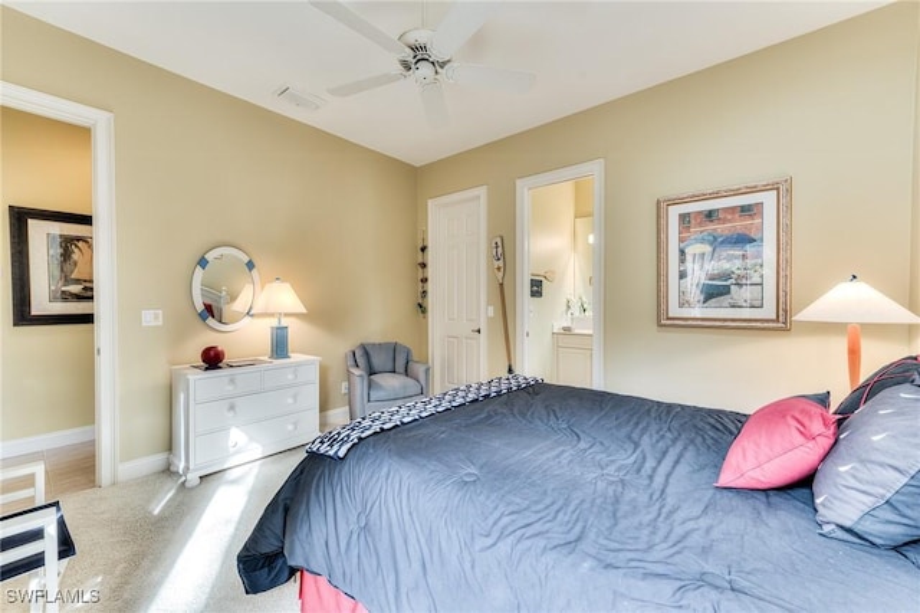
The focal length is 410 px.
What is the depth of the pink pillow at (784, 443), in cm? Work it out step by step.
Opposite edges: (715, 485), (837, 418)
Actual size ~ 38.2 cm
Size in pixels = sqrt((837 - 715)**2 + (485 - 418)**2) = 139 px
Depth = focal length * actual size / size in pixels = 410 * 38.2 / 139 = 112.7 cm
